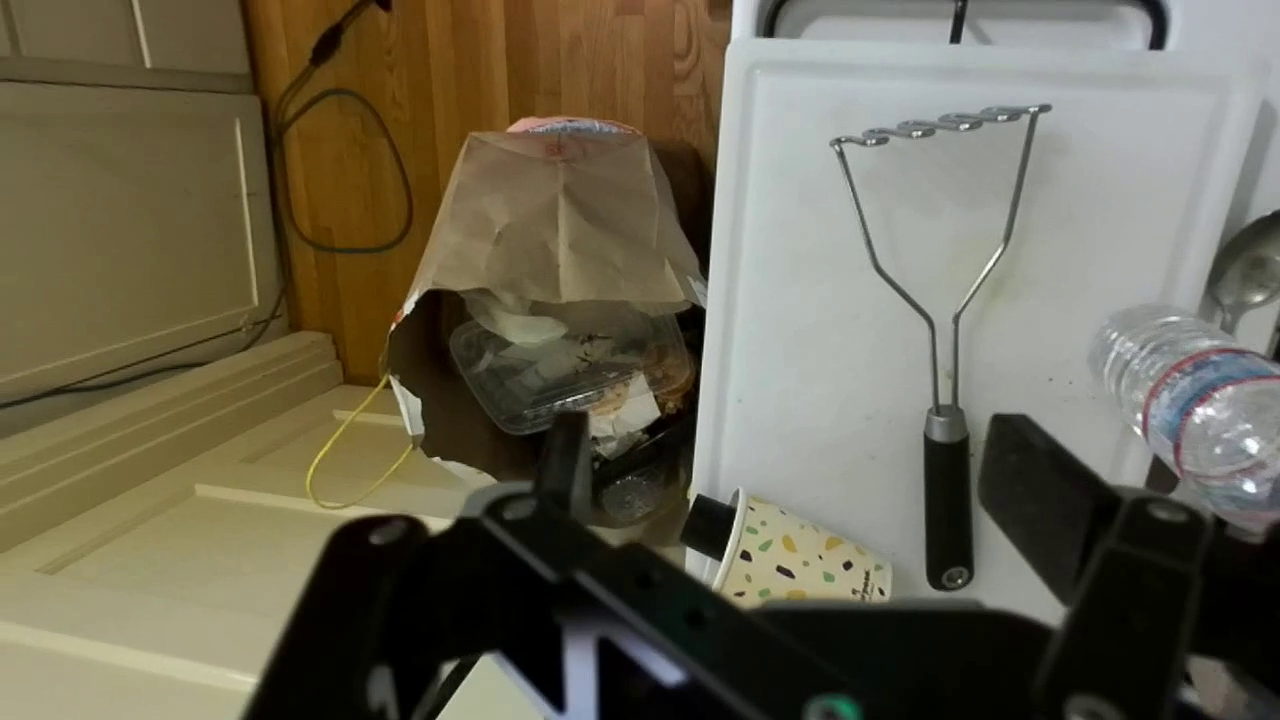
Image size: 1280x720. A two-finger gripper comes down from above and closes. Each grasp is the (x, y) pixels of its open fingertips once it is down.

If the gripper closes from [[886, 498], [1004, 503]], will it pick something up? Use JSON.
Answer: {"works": true}

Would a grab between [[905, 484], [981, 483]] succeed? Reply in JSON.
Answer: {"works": true}

